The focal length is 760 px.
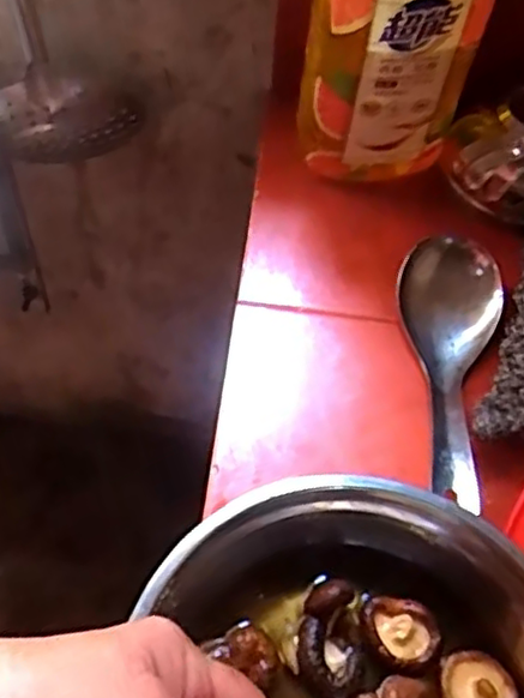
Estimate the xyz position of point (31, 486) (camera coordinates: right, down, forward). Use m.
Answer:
(-0.401, 0.236, 1.317)

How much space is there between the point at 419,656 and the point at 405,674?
1.1 cm

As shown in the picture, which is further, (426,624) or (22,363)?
(22,363)

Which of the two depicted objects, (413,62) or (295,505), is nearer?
(295,505)

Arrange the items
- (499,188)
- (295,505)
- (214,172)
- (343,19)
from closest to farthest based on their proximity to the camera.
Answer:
(295,505), (343,19), (499,188), (214,172)

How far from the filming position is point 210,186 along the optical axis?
0.739m

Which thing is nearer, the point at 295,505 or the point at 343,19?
the point at 295,505

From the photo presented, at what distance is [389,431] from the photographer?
480 mm

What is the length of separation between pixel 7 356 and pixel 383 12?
839 mm

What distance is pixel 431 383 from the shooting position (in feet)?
1.630

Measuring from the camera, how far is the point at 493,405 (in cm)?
47.2

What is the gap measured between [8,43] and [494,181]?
417 mm

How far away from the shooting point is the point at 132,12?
0.592 meters

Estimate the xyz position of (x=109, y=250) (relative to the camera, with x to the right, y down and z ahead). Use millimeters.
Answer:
(-174, -114, 852)

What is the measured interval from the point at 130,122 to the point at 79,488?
827mm

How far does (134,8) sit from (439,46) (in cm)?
25.6

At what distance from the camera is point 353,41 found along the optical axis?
1.557 ft

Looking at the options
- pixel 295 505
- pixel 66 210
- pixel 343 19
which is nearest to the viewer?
pixel 295 505

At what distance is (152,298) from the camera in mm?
903

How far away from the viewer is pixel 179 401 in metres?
1.156

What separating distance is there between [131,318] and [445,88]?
552 millimetres

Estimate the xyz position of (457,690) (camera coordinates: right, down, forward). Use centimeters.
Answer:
(9.4, 16.5, 39.2)

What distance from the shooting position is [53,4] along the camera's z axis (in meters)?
0.586
